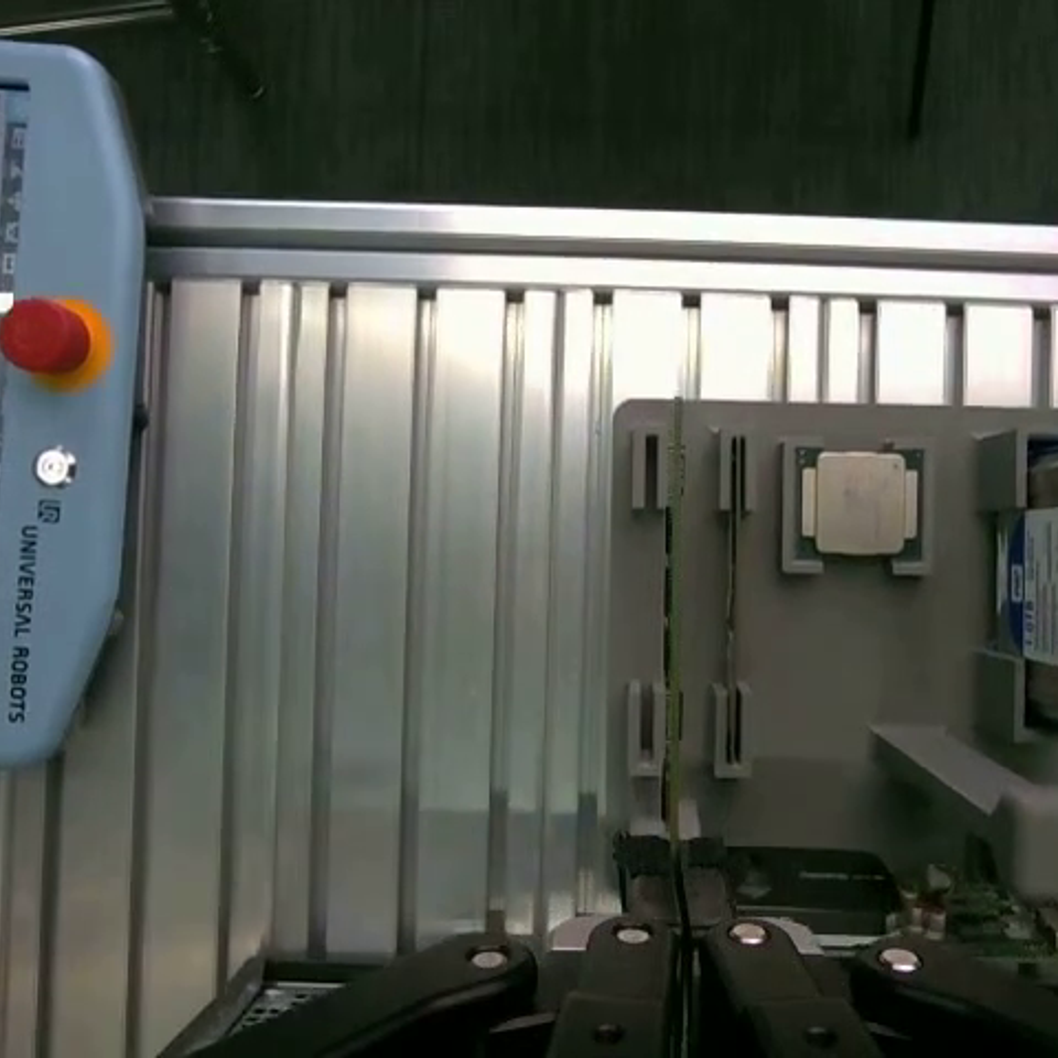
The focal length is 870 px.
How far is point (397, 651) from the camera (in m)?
0.384
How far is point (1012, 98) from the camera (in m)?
1.278
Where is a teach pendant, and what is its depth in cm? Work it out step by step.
Location: (14, 397)
Opposite edges: (35, 45), (35, 761)
Size in the image = 761 - 45 = 716 px
Physical size ≈ 29.4 cm
Depth = focal length · physical size / size in the image = 870 · 29.4 / 716 = 35.7 cm
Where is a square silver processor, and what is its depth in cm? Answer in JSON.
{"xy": [856, 503], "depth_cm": 36.8}
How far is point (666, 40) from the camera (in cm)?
126.5
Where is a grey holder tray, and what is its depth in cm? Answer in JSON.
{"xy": [807, 730], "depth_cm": 37.9}
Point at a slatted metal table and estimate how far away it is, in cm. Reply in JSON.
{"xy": [369, 620], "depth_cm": 38.4}
